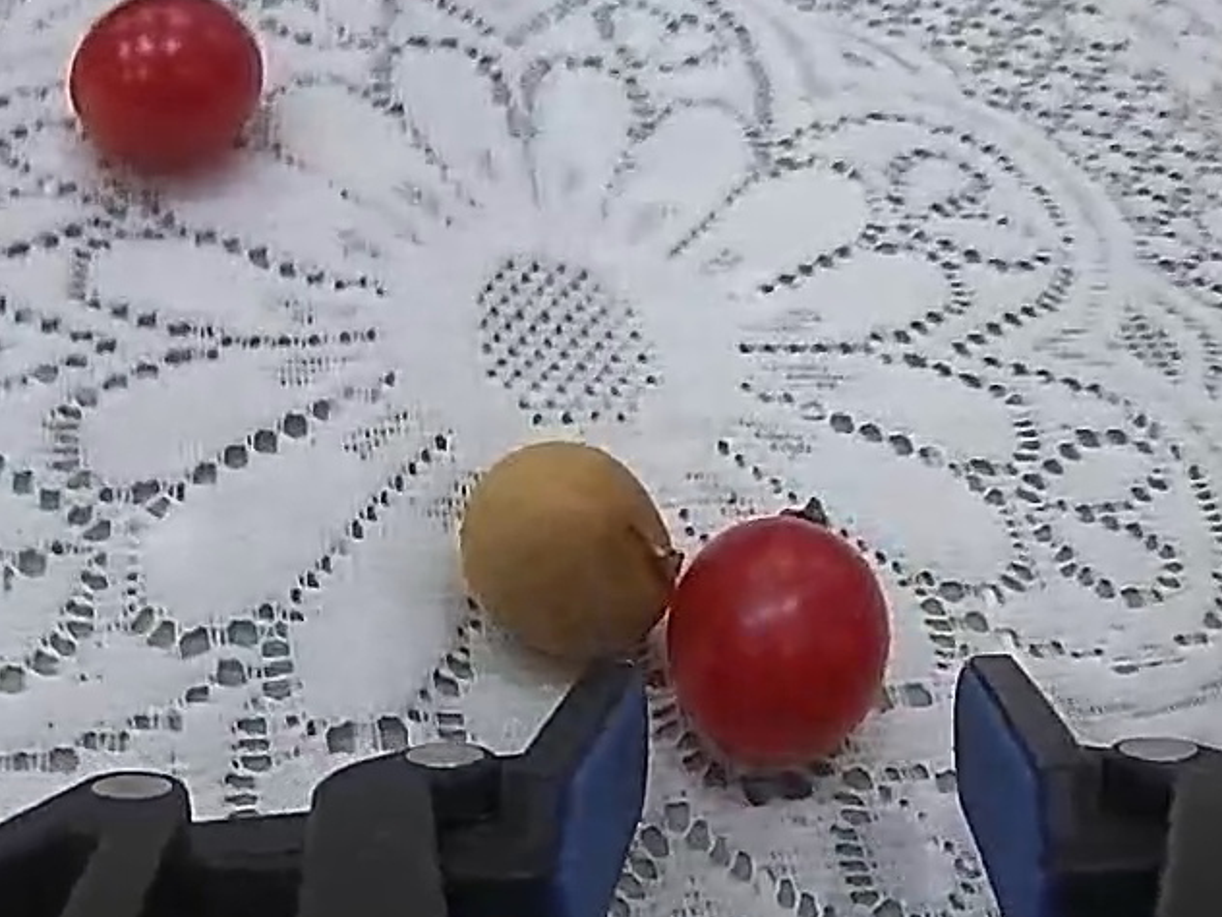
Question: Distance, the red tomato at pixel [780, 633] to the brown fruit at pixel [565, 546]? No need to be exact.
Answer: 3 cm

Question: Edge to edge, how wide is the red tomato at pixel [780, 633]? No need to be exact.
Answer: 3 cm

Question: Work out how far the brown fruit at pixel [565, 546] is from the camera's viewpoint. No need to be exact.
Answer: 17 cm

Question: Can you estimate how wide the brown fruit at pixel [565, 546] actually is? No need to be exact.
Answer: 3 cm

